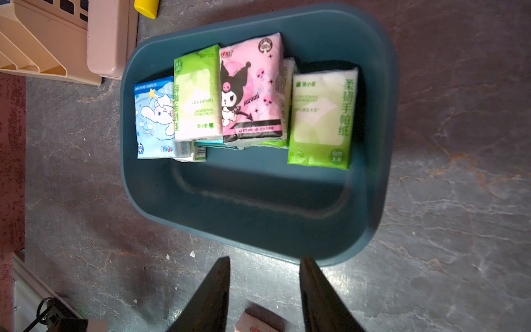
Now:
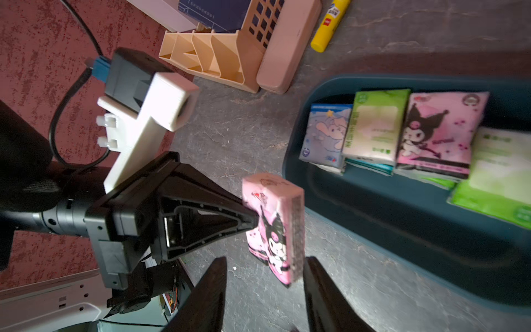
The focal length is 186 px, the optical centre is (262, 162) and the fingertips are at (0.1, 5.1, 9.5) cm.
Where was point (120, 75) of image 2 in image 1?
out of view
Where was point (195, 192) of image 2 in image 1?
out of view
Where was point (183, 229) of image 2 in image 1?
out of view
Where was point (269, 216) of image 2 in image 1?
out of view
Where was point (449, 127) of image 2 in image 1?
[253, 82]
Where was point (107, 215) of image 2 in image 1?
out of view
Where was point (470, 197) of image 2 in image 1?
[297, 153]
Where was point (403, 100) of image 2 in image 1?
[213, 59]
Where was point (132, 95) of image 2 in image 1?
out of view
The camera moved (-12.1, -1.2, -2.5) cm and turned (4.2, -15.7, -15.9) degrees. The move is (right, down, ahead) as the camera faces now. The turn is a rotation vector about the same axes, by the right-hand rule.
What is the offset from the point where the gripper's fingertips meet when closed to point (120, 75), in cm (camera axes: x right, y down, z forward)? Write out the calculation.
Same point in image 1: out of view, so can't triangulate
Depth ≈ 11.3 cm
Right of the camera ≈ -8.6 cm
Down from the camera ≈ -4.9 cm
Offset = (right, down, depth) − fingertips = (-8.6, -4.9, 11.3) − (0.1, 5.1, 9.5) = (-8.7, -10.0, 1.8) cm
Between the fingers? no
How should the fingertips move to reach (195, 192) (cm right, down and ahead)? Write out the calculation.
Same point in image 1: out of view, so can't triangulate
Depth ≈ 14.5 cm
Right of the camera ≈ -5.1 cm
Down from the camera ≈ 2.2 cm
Offset = (right, down, depth) − fingertips = (-5.1, 2.2, 14.5) − (0.1, 5.1, 9.5) = (-5.2, -2.9, 5.0) cm
Between the fingers? no
